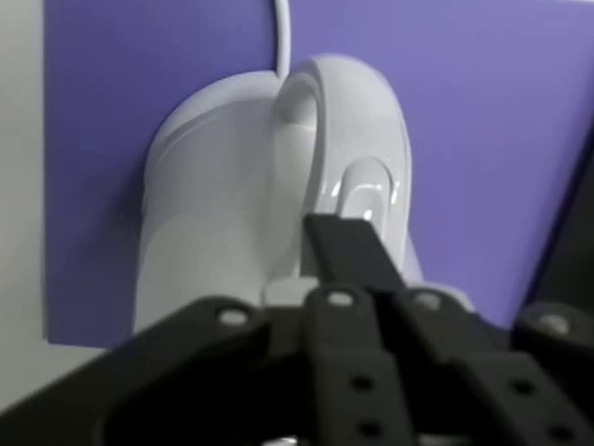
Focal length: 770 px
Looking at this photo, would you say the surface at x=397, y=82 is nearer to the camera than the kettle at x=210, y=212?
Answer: no
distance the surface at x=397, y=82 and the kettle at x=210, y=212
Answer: The distance is about 15.0 centimetres.
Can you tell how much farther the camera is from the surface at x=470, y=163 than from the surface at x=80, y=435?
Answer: Around 35.1 centimetres, I think.
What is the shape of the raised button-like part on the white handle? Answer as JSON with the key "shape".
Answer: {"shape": "elongated oval"}
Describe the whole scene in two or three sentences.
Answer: A smooth white appliance with a curved handle sits on a purple surface, with a white cord running off toward the top of the view. A black gripper with visible screws fills the lower part of the image and reaches toward the handle. A pale surface shows along the left edge, and something dark is at the right.
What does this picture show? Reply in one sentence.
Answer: A black robotic gripper is positioned over a glossy white appliance with a looped handle, which rests on a purple surface.
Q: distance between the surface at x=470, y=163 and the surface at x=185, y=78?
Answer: I'd say 16.5 centimetres.
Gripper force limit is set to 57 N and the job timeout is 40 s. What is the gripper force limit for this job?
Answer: 57 N
